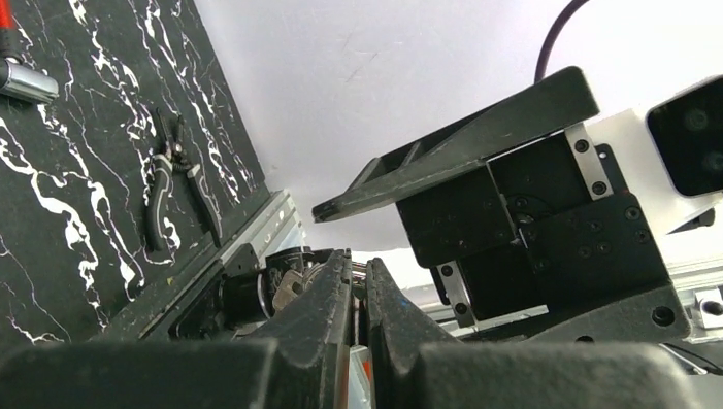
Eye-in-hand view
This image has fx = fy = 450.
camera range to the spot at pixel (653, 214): 20 cm
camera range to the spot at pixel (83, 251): 37 cm
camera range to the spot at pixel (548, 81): 18 cm
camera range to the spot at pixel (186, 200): 52 cm
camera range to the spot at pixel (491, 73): 65 cm
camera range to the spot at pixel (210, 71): 65 cm
